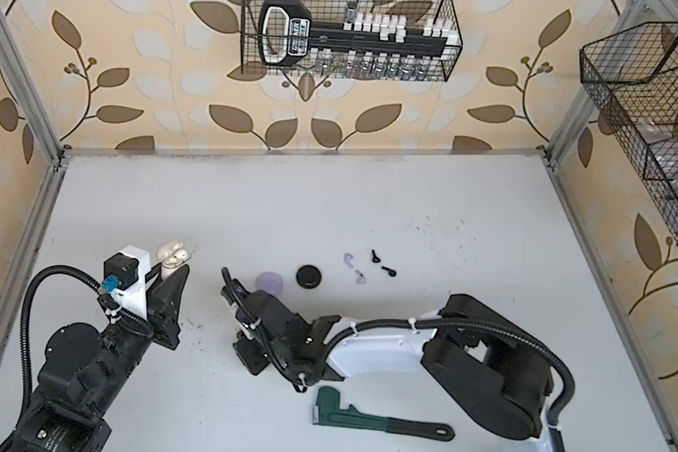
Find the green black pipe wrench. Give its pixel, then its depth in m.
(327, 411), 0.841 m
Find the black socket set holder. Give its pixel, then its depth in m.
(289, 33), 0.851 m
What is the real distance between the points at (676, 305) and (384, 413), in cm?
53.9
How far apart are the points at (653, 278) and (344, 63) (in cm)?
69.1
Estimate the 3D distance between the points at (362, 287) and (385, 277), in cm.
5.1
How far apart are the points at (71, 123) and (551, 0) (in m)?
1.02
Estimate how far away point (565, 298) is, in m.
0.98
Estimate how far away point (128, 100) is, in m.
1.15
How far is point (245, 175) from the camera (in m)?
1.22
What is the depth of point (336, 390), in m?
0.86
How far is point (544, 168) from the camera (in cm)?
121.1
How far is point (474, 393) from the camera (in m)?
0.50
